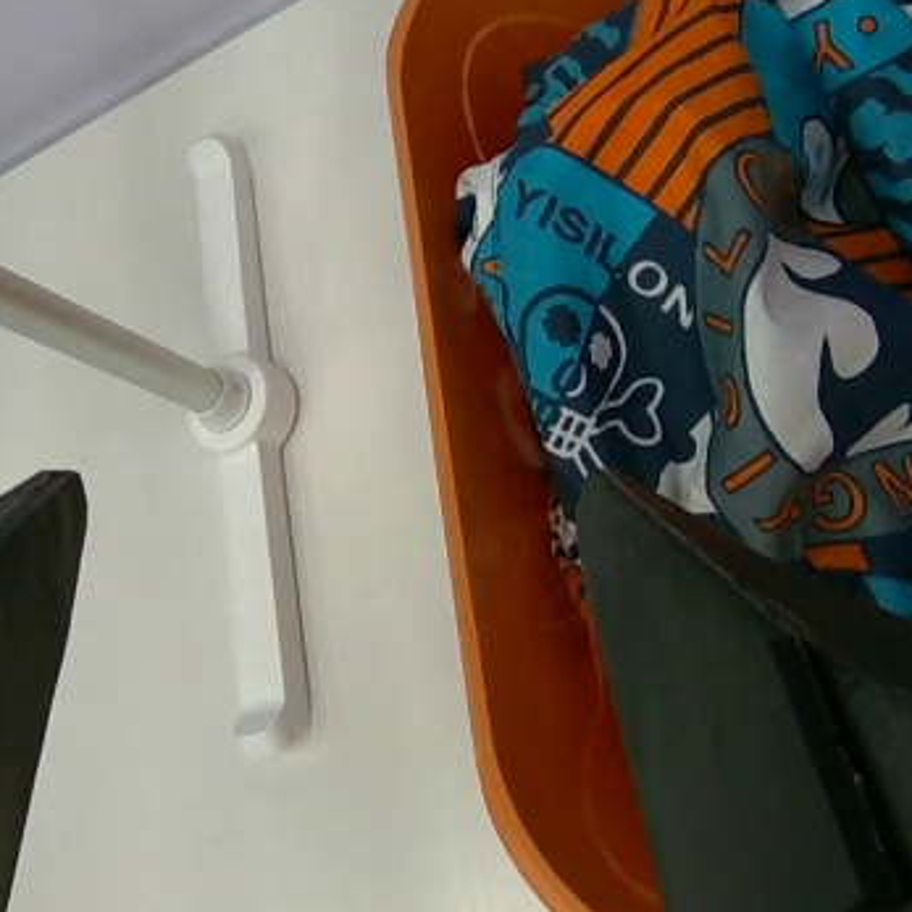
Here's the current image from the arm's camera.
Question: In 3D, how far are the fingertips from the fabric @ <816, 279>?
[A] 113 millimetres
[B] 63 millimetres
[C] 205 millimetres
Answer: C

